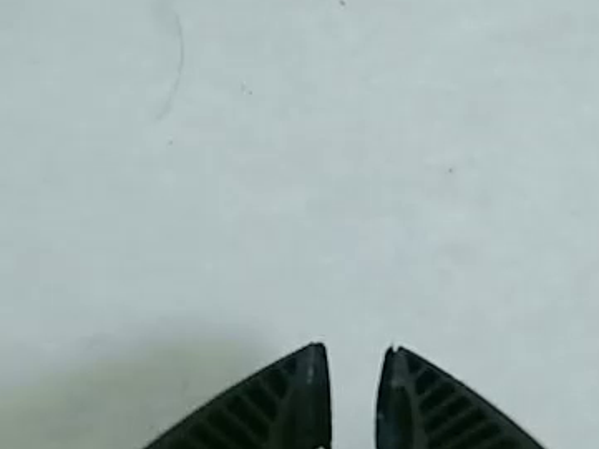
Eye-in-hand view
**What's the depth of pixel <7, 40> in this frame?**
Maybe 14.2 cm.

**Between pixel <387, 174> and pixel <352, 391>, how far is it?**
approx 4.5 cm

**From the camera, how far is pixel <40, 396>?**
It's about 14.4 cm away.

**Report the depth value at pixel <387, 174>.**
15.3 cm or so.

